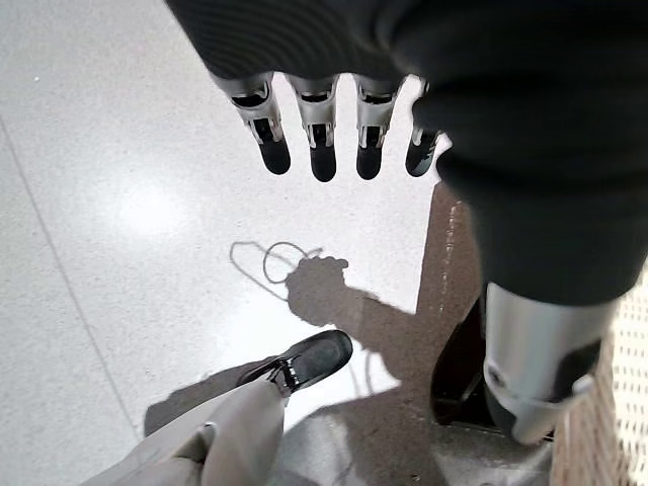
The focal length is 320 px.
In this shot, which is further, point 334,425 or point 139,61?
point 139,61

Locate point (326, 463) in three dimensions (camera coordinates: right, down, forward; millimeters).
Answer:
(-7, 314, 496)

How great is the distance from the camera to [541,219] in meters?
0.057

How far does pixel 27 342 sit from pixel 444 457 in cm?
66.9

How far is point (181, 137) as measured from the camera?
22.69 inches

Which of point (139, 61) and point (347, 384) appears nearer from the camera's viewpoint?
point (347, 384)

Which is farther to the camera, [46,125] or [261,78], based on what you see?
[46,125]

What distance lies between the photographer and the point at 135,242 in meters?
0.524

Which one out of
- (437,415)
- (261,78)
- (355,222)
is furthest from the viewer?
(355,222)

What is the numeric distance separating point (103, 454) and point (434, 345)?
53.2 centimetres

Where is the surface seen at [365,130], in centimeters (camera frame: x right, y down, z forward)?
(1.8, -7.0, 16.6)

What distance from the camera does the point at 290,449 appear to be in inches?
19.48

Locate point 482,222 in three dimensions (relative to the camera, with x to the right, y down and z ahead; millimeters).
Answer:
(31, -8, 64)

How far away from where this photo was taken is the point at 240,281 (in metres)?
0.533

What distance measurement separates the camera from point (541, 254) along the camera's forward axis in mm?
61

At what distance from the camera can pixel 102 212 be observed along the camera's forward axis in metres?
0.529

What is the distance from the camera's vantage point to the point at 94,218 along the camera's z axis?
20.68 inches

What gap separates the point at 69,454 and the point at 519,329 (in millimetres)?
621

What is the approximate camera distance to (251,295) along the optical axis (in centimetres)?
53.1

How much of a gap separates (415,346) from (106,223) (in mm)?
559

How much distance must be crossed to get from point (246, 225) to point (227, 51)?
1.628ft

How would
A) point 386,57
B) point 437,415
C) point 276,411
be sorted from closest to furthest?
1. point 386,57
2. point 276,411
3. point 437,415
